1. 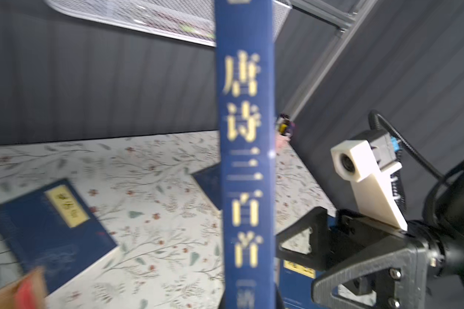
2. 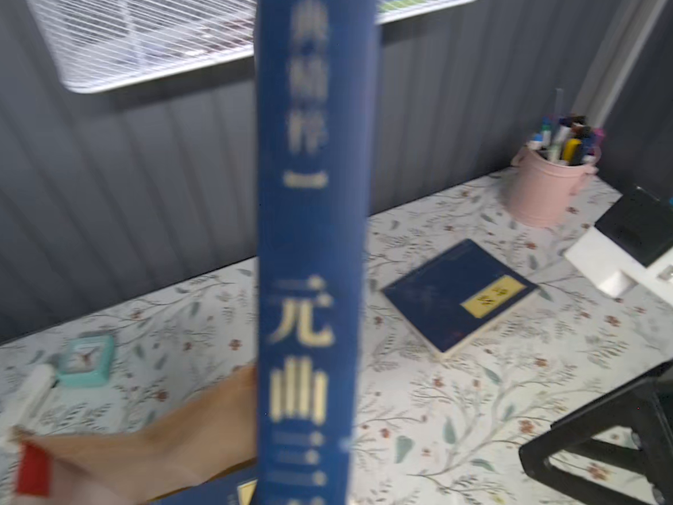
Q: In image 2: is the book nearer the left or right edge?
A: Right.
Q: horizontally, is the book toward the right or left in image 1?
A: Left.
